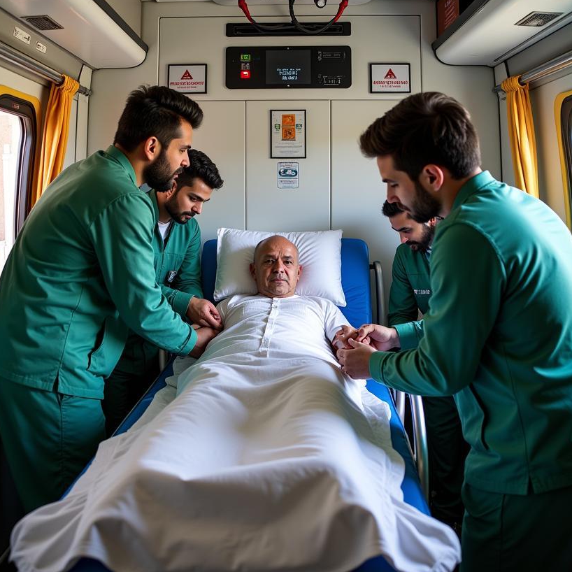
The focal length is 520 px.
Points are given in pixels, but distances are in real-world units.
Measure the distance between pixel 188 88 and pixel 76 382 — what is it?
8.70 feet

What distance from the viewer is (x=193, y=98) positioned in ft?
13.6

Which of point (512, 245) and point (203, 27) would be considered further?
point (203, 27)

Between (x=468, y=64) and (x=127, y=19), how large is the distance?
2.67 m

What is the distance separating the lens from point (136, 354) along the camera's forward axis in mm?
3387

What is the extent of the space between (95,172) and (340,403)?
1.56 m

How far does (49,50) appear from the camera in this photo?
3.36 m

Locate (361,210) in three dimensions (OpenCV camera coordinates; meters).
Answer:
(0.62, -0.62, 4.21)

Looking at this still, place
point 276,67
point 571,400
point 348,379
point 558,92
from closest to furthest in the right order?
point 571,400
point 348,379
point 558,92
point 276,67

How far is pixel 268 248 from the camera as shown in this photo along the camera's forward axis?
3.53 m

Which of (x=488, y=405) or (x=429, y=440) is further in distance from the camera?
(x=429, y=440)

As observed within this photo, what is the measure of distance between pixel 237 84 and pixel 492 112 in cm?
208

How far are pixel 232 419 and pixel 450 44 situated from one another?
3.16m

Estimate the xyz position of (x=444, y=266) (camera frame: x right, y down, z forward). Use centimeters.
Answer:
(52, -7, 171)

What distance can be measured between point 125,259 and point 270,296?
4.39 feet

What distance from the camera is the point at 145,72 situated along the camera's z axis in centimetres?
415

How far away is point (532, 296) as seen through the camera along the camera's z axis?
5.50 ft

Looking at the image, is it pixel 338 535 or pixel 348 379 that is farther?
pixel 348 379

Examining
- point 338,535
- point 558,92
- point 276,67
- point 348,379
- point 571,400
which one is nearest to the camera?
point 338,535

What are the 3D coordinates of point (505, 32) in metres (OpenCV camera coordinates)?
(1.41, -1.62, 3.26)

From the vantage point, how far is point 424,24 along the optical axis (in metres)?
4.10

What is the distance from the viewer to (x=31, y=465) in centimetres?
253

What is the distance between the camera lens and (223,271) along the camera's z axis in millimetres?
3724
